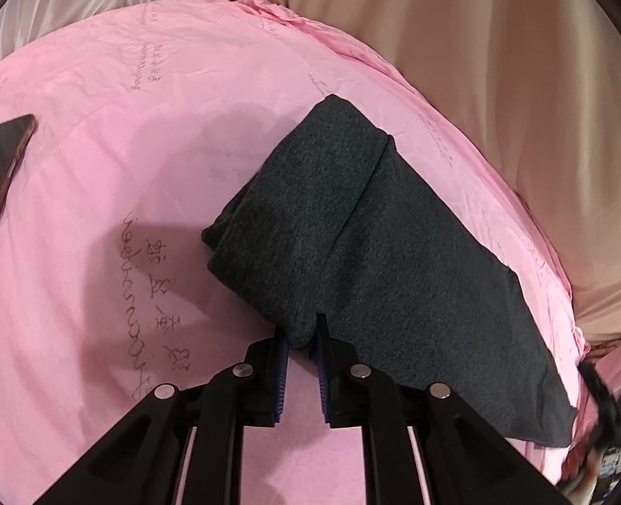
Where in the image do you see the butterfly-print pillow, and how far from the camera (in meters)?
No butterfly-print pillow visible.
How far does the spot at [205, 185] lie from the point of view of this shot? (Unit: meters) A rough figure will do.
About 0.14 m.
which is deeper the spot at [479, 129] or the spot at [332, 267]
The spot at [479, 129].
